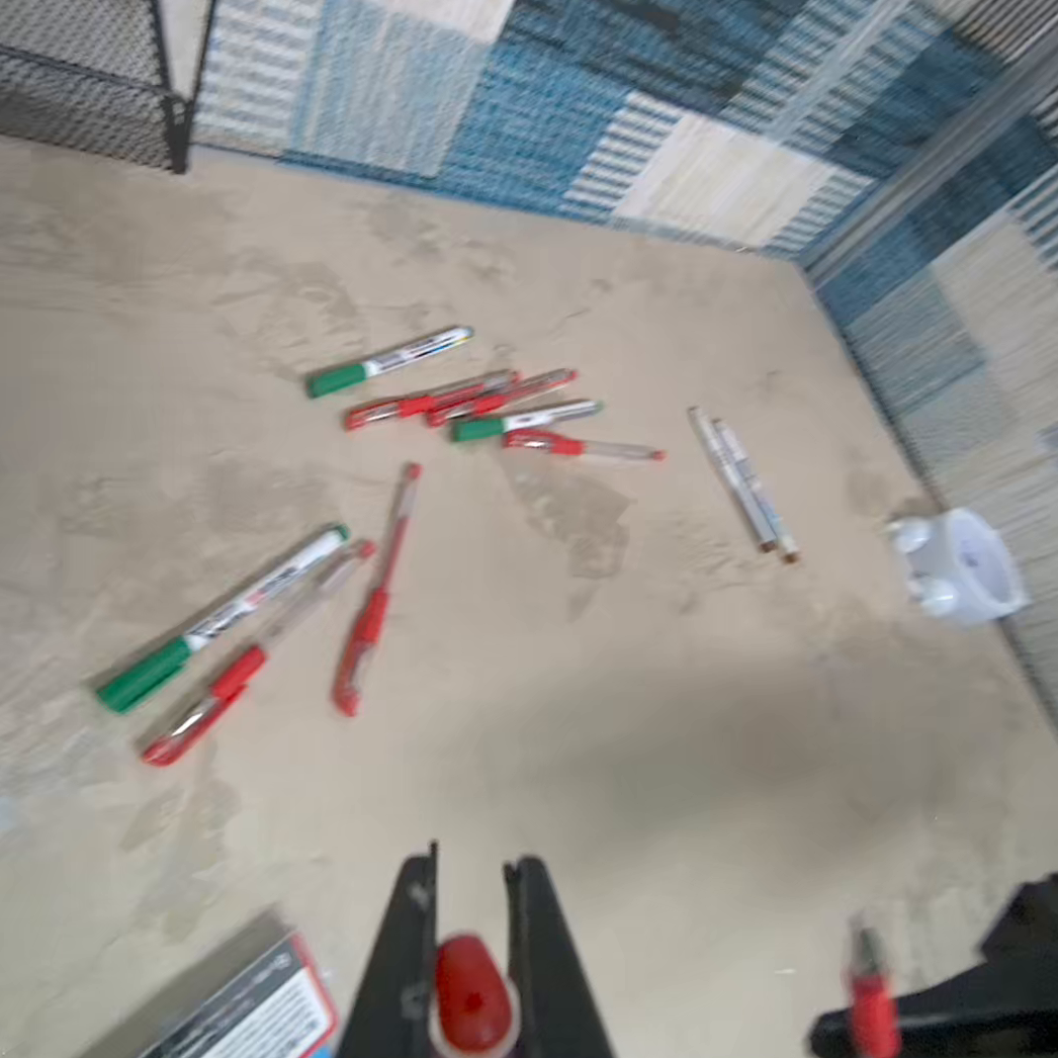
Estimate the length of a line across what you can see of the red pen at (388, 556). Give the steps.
Physical size ≈ 14.9 cm
Edges: (340, 710), (418, 463)
Apparent size = √((418 - 340)² + (710 - 463)²) = 259 px
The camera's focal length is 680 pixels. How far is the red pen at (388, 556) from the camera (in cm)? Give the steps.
Distance = focal length · physical size / apparent size = 680 · 14.9 / 259 = 39.1 cm
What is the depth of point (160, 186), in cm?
42.9
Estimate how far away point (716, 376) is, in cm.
64.7
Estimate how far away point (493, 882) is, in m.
0.086
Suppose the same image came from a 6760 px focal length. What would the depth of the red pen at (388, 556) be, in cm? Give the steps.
Distance = focal length · physical size / apparent size = 6760 · 14.9 / 259 = 388.9 cm
